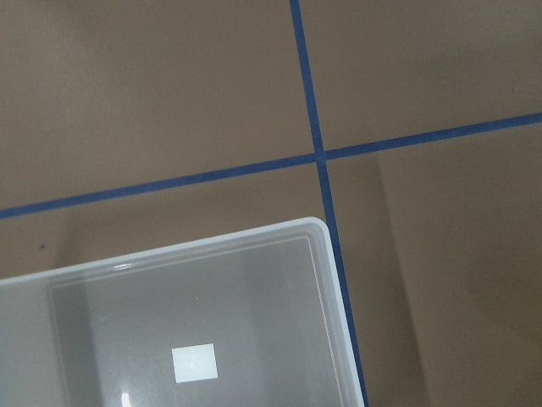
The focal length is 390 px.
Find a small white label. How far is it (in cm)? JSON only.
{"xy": [195, 362], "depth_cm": 40.8}
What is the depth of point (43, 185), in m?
0.43
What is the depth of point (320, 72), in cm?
41.7
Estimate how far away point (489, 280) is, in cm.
39.1
